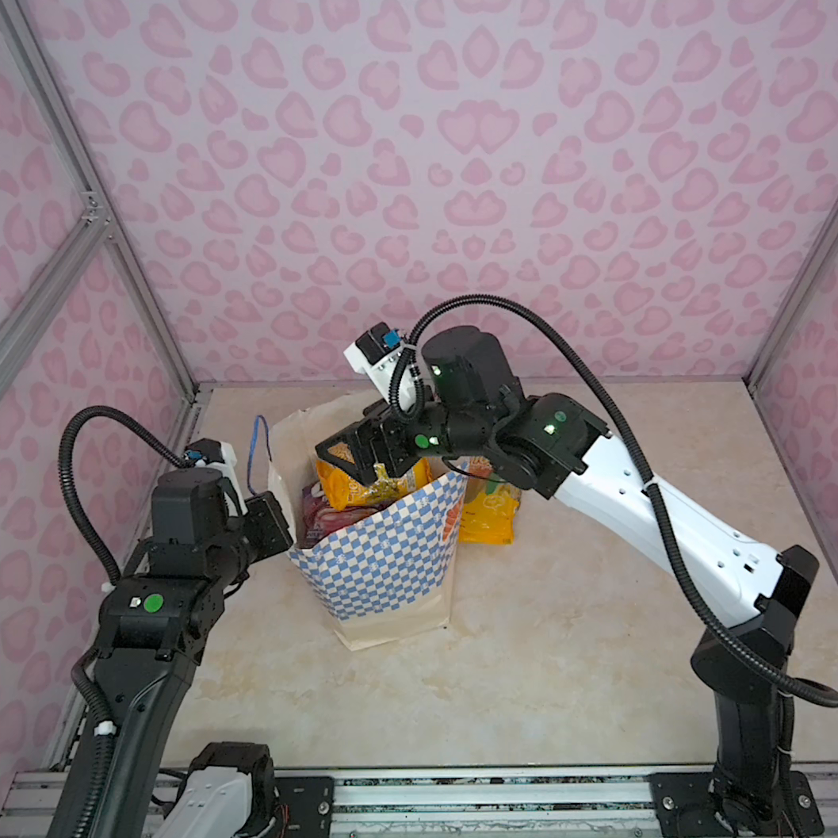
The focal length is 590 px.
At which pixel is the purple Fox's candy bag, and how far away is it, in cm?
(319, 519), 86.9 cm
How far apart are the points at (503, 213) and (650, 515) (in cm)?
67.4
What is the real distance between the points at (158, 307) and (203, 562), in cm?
73.3
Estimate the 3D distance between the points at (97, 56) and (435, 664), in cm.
96.3
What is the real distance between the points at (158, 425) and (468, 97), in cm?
81.6
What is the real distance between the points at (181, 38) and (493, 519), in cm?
81.6
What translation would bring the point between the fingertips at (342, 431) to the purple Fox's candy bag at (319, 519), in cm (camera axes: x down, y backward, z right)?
12.8, -19.2, -6.7
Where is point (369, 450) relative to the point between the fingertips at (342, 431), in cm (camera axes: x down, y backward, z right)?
1.9, 8.4, 4.1
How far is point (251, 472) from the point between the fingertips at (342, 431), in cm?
11.7
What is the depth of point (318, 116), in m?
0.869
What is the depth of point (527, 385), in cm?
122.5
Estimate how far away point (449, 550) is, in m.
0.821
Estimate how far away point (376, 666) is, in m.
0.869
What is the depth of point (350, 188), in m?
0.954
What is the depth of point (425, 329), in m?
0.586
